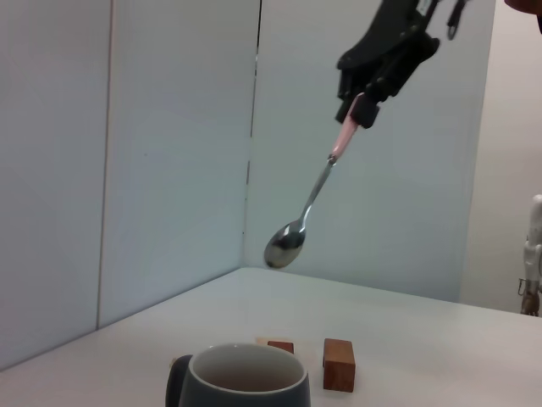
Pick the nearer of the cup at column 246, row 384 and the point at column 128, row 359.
The cup at column 246, row 384
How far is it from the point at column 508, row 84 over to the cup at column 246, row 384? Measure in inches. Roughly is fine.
94 inches
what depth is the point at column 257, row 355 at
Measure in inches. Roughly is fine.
14 inches
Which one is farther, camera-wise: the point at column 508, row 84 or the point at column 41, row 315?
The point at column 508, row 84
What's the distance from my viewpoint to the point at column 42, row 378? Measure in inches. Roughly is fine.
19 inches
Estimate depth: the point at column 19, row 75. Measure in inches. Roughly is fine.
19 inches
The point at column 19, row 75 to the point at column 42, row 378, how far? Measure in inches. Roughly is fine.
11 inches
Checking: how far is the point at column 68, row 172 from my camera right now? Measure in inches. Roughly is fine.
21 inches
